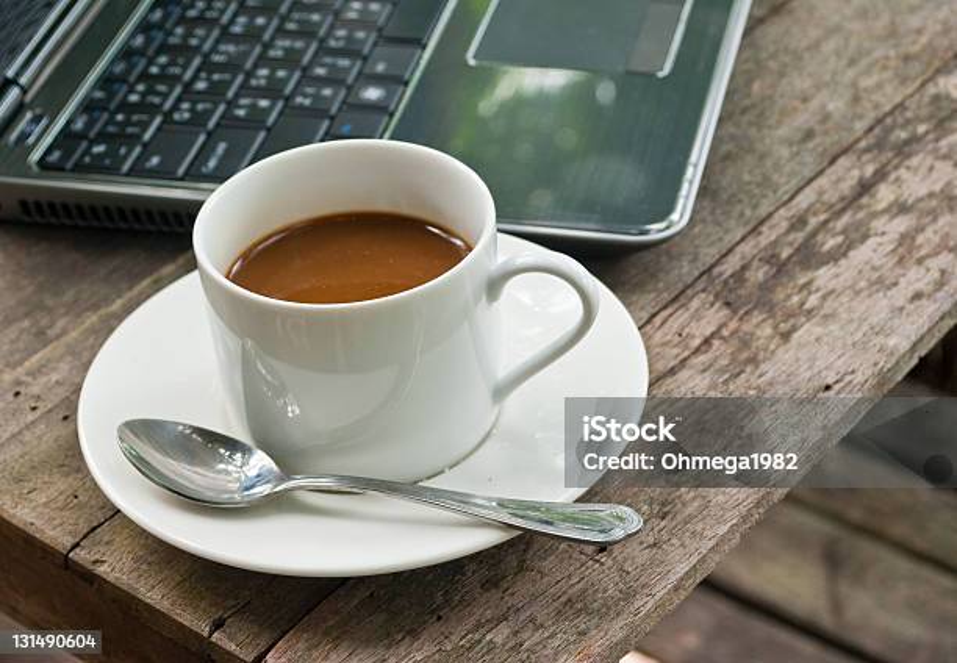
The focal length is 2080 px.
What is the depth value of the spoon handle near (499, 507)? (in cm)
50.9 centimetres.
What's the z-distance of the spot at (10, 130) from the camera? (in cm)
64.3 centimetres.
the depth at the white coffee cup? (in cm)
50.2 centimetres.
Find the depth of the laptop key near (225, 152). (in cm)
62.9 centimetres.
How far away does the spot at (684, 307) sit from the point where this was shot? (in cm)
60.5 centimetres.
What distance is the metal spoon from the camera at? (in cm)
52.1 centimetres.
